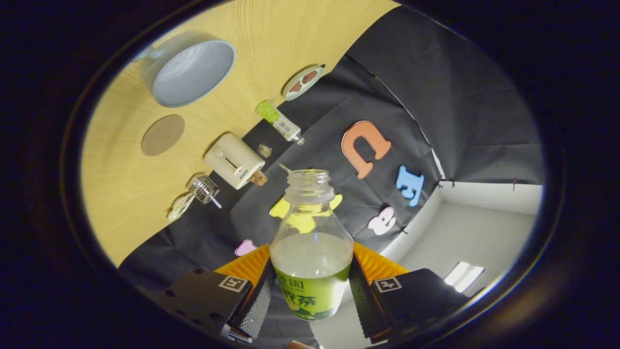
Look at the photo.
Let me know the depth of the open bottle @ (311,247). Report lengths in inches. 3.8
Is the distance from the camera to the spot at pixel (378,270) smaller than the distance from the camera to the spot at pixel (386,140)? Yes.
Which lies at a shorter distance from the camera: the spot at pixel (348,196) or the spot at pixel (293,252)? spot at pixel (293,252)
